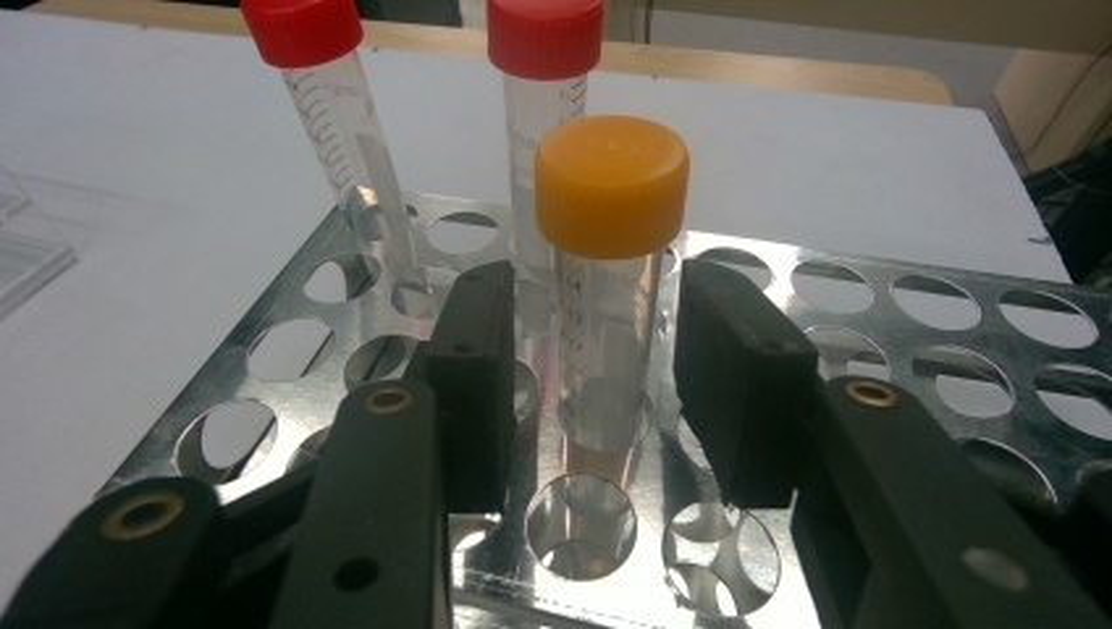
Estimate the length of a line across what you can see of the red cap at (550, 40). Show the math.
True span ≈ 2.0 cm
Edge pixels: (489, 40), (599, 40)
Span in pixels = 599 − 489 = 110 px
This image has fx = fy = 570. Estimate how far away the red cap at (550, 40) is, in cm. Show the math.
Distance = focal length × true span / span in pixels = 570 × 2.0 / 110 = 10.4 cm
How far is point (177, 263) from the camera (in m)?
0.26
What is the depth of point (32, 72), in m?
0.39
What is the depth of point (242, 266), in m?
0.25
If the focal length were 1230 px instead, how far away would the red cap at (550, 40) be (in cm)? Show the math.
Distance = focal length × true span / span in pixels = 1230 × 2.0 / 110 = 22.4 cm
